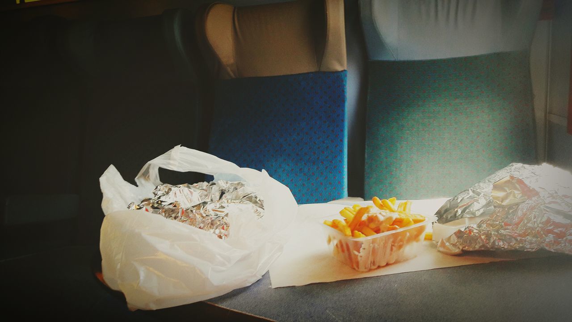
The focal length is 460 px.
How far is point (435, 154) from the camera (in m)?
1.03
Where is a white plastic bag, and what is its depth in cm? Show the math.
Position in the image: (185, 247)
Edge pixels: (101, 248), (293, 219)
Span in the image = √((293 − 101)² + (248 − 219)²) = 194 px
True span ≈ 25.3 cm
Distance from the camera = focal length × true span / span in the image = 460 × 25.3 / 194 = 60.0 cm
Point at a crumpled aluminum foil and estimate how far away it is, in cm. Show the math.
Position in the image: (202, 204)
Edge pixels: (129, 204), (263, 204)
Span in the image = 263 − 129 = 134 px
True span ≈ 21.0 cm
Distance from the camera = focal length × true span / span in the image = 460 × 21.0 / 134 = 72.1 cm
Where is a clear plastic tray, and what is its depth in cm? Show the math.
Position in the image: (378, 246)
Edge pixels: (332, 252), (422, 240)
Span in the image = √((422 − 332)² + (252 − 240)²) = 91 px
True span ≈ 12.3 cm
Distance from the camera = focal length × true span / span in the image = 460 × 12.3 / 91 = 62.2 cm
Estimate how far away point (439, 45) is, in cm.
103.6
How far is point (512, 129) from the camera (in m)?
0.99
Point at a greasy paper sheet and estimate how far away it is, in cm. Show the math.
Position in the image: (327, 269)
Edge pixels: (272, 264), (542, 253)
Span in the image = √((542 − 272)² + (264 − 253)²) = 270 px
True span ≈ 38.3 cm
Distance from the camera = focal length × true span / span in the image = 460 × 38.3 / 270 = 65.3 cm
